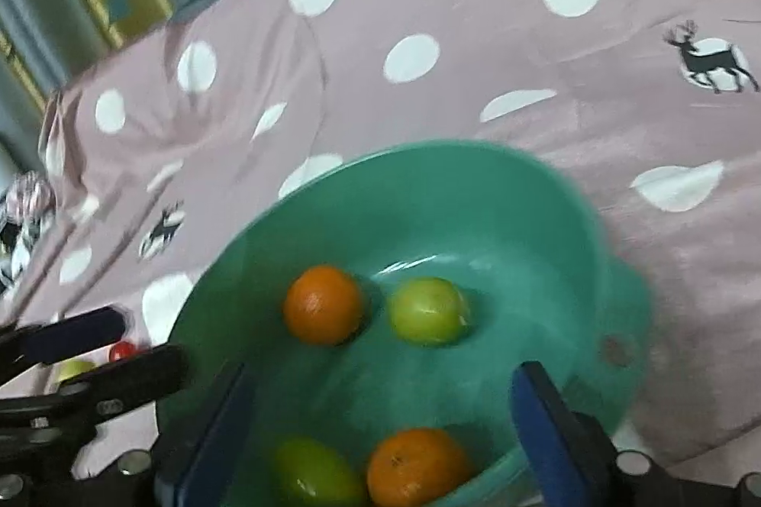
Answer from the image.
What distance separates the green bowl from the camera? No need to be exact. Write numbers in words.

twenty-five centimetres

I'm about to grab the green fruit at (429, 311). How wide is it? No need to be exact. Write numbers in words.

four centimetres

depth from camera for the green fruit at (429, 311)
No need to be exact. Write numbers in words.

twenty-three centimetres

